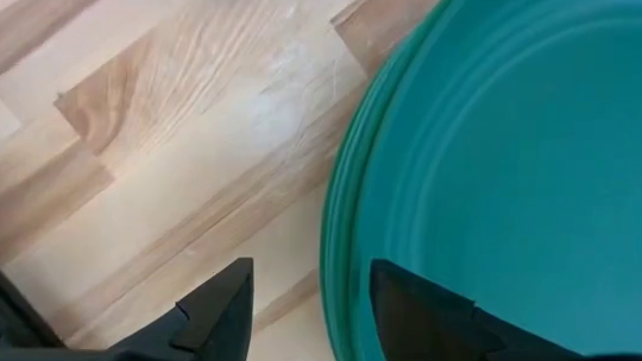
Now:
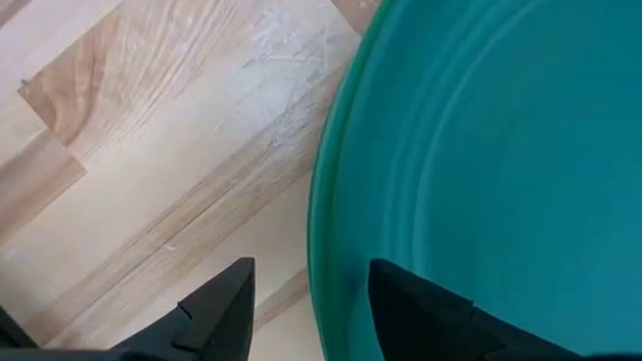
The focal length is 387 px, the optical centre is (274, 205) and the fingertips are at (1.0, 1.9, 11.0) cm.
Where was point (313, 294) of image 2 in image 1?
[325, 294]
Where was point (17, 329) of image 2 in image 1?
[42, 323]
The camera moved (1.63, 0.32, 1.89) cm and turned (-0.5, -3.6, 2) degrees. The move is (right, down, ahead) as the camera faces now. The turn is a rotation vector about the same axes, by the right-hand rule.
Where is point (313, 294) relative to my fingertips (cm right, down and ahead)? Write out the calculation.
In image 1: (325, 294)
Lens distortion: small
With the camera's turn undone = (325, 294) rotated by (0.5, 3.6, -2) degrees = (353, 289)
Parallax in x = 353 - 313 = 40 px
Pixels from centre = 353 - 274 = 79 px
Depth = (focal length * move right - pixels from centre * move ahead) / parallax = (387 * 1.63 - 79 * 1.89) / 40 = (630.81 - 149.31) / 40 = 481.5 / 40 = 12.0 cm
Right of the camera = (x - centre x) * depth / focal length = (313 - 274) * 12.0 / 387 = 1.2 cm
Down from the camera = (y - centre y) * depth / focal length = (294 - 205) * 12.0 / 387 = 2.8 cm
Offset = (right, down, depth) - fingertips = (1.2, 2.8, 12.0) - (1.0, 1.9, 11.0) = (0.2, 0.9, 1.0) cm
Would the fingertips close on that exact spot? maybe
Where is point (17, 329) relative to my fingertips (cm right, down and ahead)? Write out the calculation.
In image 1: (42, 323)
Lens distortion: small
With the camera's turn undone = (42, 323) rotated by (0.5, 3.6, -2) degrees = (78, 323)
Parallax in x = 78 - 17 = 61 px
Pixels from centre = 78 - 274 = -196 px
Depth = (focal length * move right - pixels from centre * move ahead) / parallax = (387 * 1.63 - (-196) * 1.89) / 61 = (630.81 - (-370.44)) / 61 = 1001.25 / 61 = 16.4 cm
Right of the camera ~ -11.1 cm
Down from the camera ~ 5.3 cm
Offset = (right, down, depth) - fingertips = (-11.1, 5.3, 16.4) - (1.0, 1.9, 11.0) = (-12.1, 3.4, 5.4) cm
Would the fingertips close on that exact spot? no
